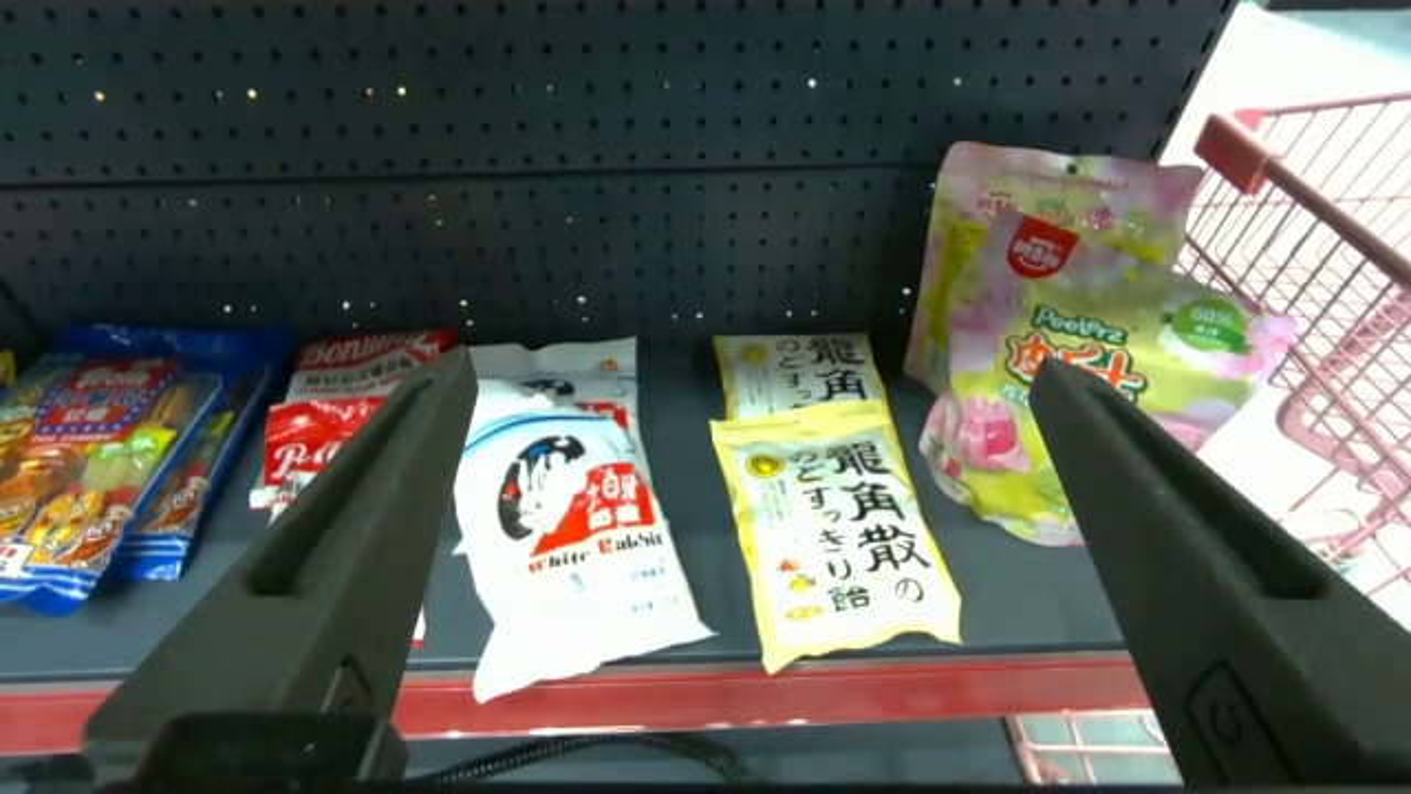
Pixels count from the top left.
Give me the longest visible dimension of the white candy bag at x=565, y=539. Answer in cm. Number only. 18.0
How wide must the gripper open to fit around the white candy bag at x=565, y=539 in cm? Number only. 12.4
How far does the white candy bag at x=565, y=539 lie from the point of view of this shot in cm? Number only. 43.4
